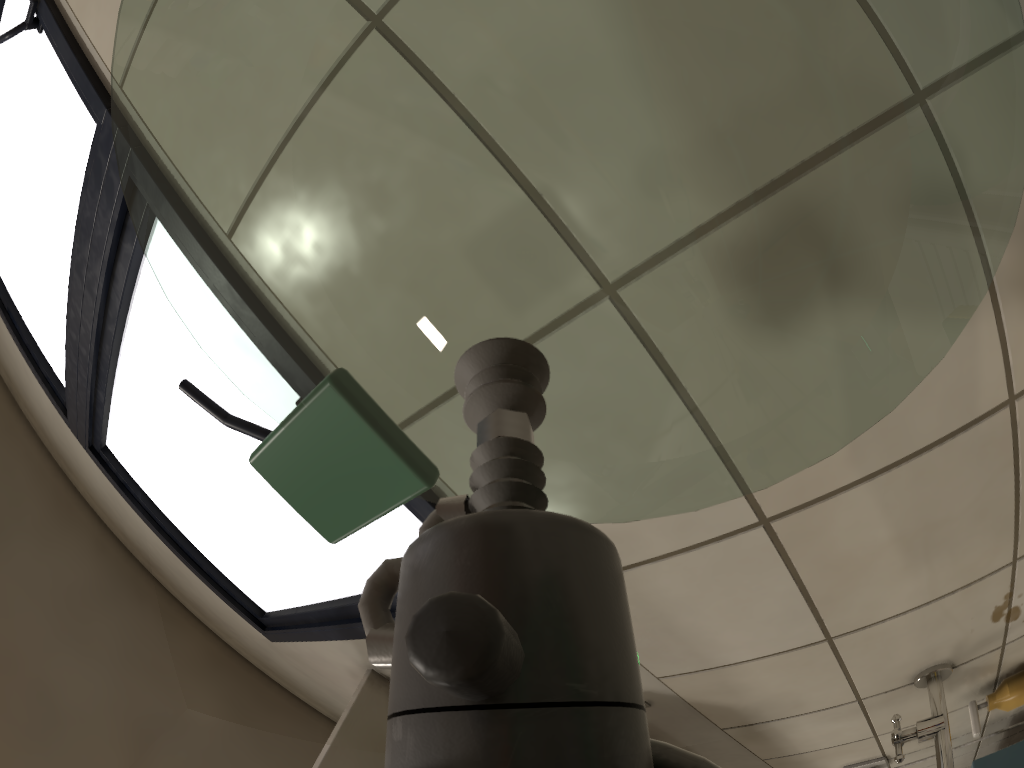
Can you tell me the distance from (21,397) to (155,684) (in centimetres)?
90.0

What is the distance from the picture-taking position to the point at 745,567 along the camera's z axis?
1.066 feet

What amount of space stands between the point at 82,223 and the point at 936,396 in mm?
758

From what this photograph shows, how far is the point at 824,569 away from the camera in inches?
11.92

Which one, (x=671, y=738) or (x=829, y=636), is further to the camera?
(x=671, y=738)

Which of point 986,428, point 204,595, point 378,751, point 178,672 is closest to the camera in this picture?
point 986,428

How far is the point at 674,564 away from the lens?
0.344 metres

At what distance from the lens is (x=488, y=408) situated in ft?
0.360

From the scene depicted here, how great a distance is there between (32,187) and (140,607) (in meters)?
1.172

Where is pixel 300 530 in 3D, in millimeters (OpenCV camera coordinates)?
(-269, 186, 551)

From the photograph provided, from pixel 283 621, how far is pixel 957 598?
3.277 feet

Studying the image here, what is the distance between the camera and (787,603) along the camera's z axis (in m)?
0.333

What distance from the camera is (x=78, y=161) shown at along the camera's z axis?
1.155ft

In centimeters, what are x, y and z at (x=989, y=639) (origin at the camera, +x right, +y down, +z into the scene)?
(53.0, 28.4, 28.5)

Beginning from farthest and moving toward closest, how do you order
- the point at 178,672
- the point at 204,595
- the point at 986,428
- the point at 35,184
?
the point at 178,672
the point at 204,595
the point at 35,184
the point at 986,428

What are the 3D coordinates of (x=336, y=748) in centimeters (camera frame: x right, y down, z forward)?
(-28.7, 59.6, 59.0)

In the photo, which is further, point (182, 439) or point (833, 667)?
point (182, 439)

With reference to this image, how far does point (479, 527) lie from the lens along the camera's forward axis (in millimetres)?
69

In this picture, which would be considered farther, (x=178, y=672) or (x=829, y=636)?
(x=178, y=672)

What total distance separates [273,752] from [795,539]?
1.590 meters

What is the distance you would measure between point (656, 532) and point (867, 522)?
0.531 feet

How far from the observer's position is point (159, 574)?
101.8 cm

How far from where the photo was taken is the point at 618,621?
0.063 metres
